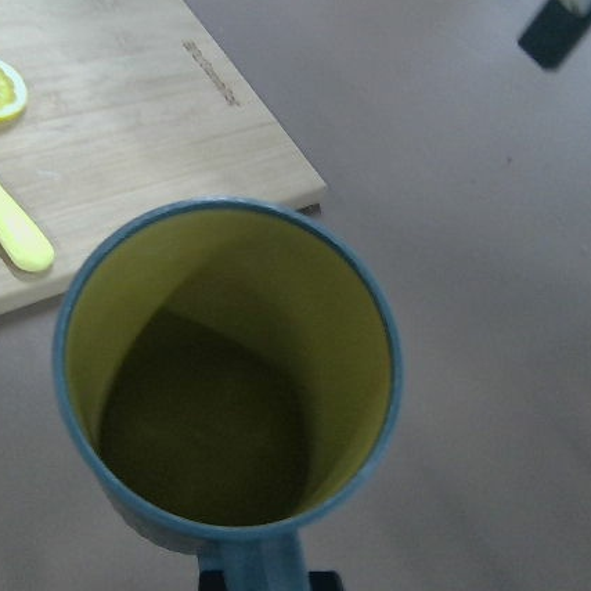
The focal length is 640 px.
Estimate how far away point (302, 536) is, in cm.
31.6
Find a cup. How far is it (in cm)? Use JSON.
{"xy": [229, 368], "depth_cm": 18.9}
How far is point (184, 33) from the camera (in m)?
0.49
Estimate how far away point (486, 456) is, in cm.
37.1
